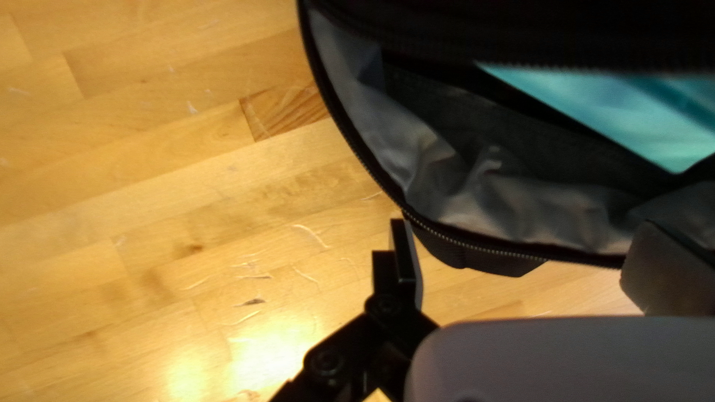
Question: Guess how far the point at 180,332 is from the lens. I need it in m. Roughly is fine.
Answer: ~0.27 metres.

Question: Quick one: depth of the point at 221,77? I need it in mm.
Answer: ~237 millimetres.

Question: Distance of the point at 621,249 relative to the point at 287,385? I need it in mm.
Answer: ~206 millimetres.

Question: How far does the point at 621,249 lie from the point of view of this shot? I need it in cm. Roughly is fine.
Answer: ~22 centimetres.

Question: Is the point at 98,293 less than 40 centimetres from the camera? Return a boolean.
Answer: True

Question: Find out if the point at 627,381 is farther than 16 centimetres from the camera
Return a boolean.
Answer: False

